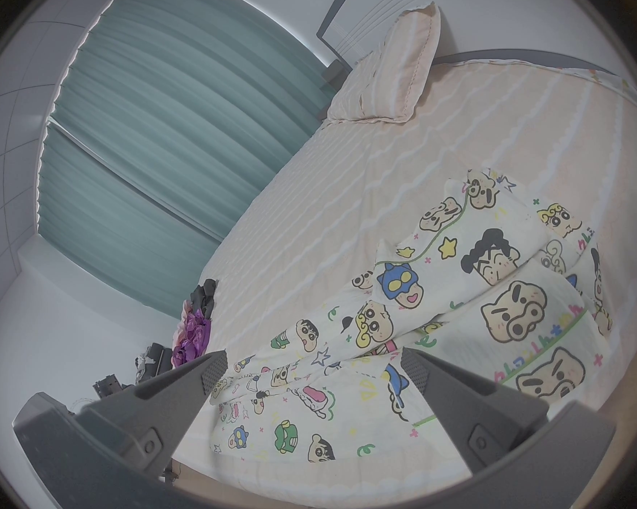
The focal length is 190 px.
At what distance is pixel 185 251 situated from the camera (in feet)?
5.448

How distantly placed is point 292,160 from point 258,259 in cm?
82.6

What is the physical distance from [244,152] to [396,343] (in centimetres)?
161.5

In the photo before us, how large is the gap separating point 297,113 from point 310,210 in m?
1.281

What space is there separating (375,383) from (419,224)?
0.181 metres

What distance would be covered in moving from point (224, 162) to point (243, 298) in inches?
51.89

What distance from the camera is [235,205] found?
1553 millimetres

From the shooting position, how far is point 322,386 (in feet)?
0.596

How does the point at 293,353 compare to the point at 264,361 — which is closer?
the point at 293,353

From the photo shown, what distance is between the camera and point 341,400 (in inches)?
6.47

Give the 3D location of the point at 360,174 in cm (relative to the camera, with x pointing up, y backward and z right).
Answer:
(17.6, -39.2, 9.3)

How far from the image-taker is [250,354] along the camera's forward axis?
34.0cm

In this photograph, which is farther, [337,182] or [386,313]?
[337,182]

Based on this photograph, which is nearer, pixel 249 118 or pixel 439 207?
pixel 439 207

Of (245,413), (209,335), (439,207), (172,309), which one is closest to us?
(439,207)

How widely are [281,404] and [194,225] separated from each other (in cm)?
179.4

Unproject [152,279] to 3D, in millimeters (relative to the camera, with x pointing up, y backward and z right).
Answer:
(-278, -1704, -1941)

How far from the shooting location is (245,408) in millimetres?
245

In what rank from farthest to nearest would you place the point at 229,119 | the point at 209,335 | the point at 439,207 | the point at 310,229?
the point at 229,119, the point at 209,335, the point at 310,229, the point at 439,207

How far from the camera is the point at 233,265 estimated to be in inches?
30.55

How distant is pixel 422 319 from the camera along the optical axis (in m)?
0.148

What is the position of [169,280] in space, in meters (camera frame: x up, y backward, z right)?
(-0.286, -1.782, -1.723)

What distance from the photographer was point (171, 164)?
1.196 m
